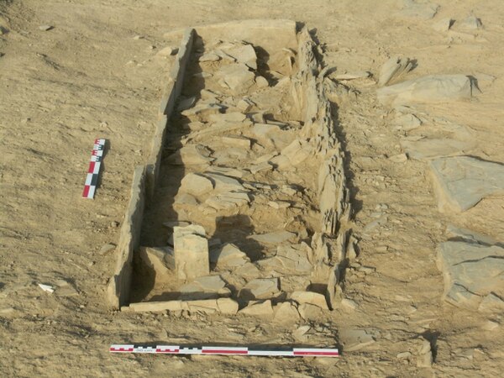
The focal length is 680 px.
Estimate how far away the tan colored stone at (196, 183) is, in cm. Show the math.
Endpoints: (181, 180), (212, 190)
Actual span ≈ 37.7 cm
Apparent span = √((212 - 181)² + (190 - 180)²) = 33 px
Distance = focal length · actual span / apparent span = 680 · 37.7 / 33 = 776.8 cm
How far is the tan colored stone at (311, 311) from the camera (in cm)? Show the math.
Endpoints: (298, 311), (322, 313)
Actual span ≈ 20.6 cm
Apparent span = √((322 - 298)² + (313 - 311)²) = 24 px
Distance = focal length · actual span / apparent span = 680 · 20.6 / 24 = 583.7 cm
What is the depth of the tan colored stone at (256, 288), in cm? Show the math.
Endpoints: (238, 291), (279, 289)
Actual span ≈ 37.2 cm
Apparent span = √((279 - 238)² + (291 - 289)²) = 41 px
Distance = focal length · actual span / apparent span = 680 · 37.2 / 41 = 617.0 cm
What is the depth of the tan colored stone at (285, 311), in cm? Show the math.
Endpoints: (273, 317), (300, 317)
Actual span ≈ 22.1 cm
Apparent span = 300 - 273 = 27 px
Distance = focal length · actual span / apparent span = 680 · 22.1 / 27 = 556.6 cm
